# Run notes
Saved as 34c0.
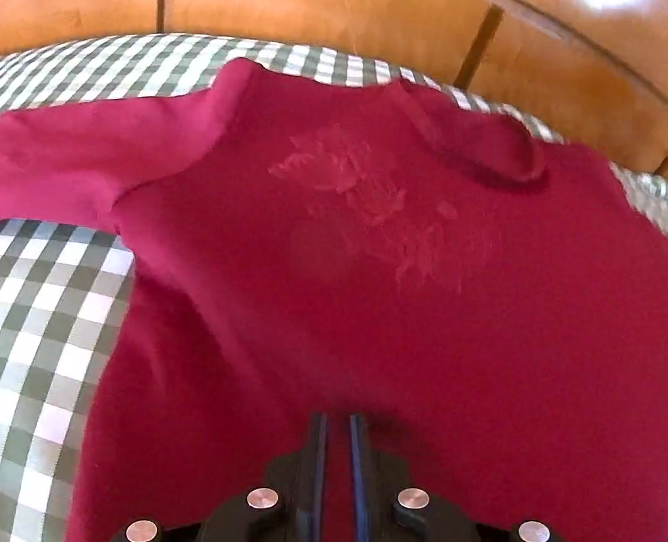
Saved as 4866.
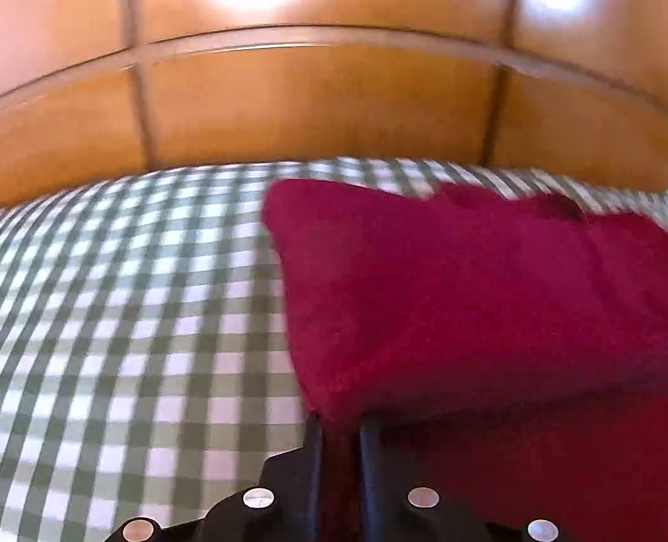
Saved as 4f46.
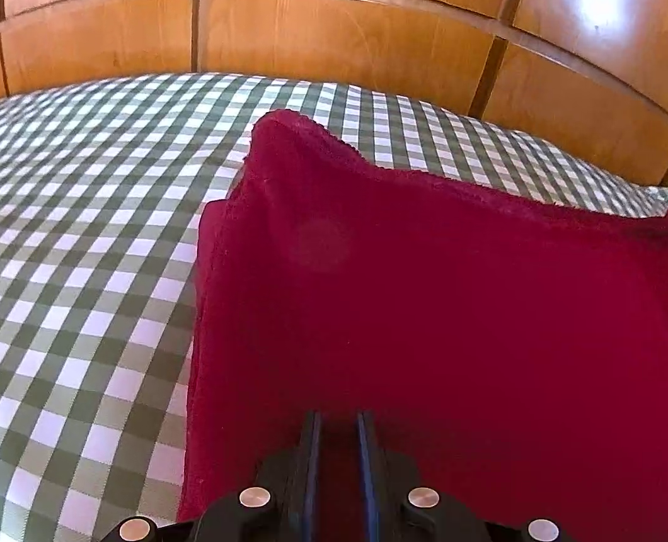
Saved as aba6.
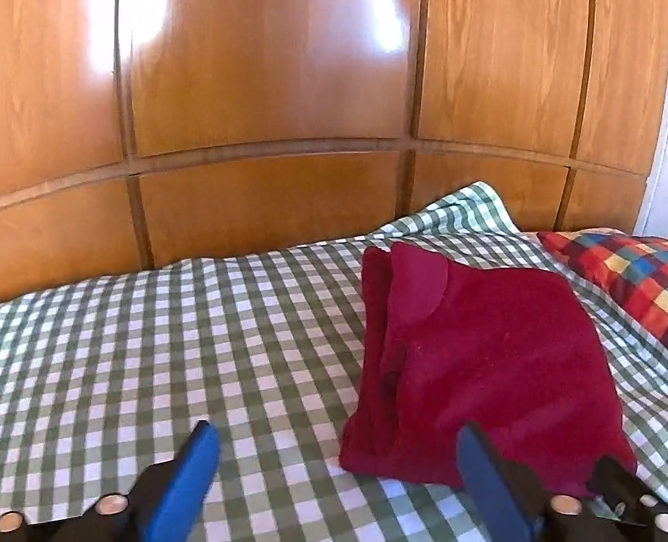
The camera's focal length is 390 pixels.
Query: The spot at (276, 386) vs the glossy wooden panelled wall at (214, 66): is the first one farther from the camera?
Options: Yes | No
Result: No
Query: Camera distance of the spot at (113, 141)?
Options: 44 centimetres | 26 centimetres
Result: 44 centimetres
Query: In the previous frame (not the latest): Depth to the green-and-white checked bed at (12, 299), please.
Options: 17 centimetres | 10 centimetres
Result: 17 centimetres
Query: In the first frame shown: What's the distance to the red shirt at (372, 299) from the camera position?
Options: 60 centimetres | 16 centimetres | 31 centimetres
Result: 16 centimetres
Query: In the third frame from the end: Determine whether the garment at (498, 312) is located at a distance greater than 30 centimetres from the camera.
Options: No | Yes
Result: No
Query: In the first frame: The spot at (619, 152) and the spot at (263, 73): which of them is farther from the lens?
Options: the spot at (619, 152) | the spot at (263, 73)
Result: the spot at (619, 152)
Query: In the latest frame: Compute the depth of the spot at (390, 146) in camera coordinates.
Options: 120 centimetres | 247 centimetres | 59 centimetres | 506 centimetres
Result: 59 centimetres
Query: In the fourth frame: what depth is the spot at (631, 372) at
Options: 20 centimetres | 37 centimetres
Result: 37 centimetres
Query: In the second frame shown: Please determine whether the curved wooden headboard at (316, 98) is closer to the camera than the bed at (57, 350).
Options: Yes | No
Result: No
